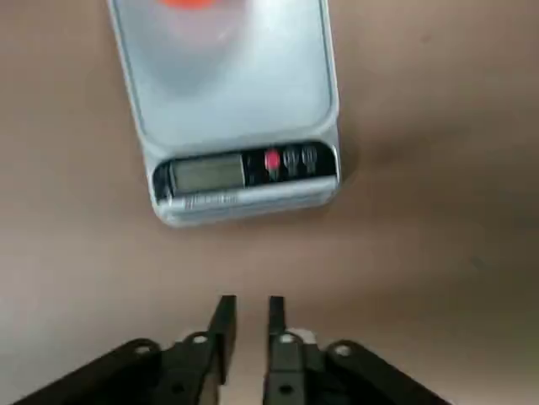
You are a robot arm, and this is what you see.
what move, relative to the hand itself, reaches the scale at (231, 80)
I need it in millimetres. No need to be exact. 21 left, 129 up, 87 forward
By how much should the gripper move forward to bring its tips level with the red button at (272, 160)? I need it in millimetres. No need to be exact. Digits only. 108
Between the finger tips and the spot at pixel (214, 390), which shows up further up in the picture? the finger tips
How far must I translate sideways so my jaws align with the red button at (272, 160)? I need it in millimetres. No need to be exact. 8 right
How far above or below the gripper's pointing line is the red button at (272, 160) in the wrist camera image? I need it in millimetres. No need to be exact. 74 up
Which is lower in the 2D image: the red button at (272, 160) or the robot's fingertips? the robot's fingertips
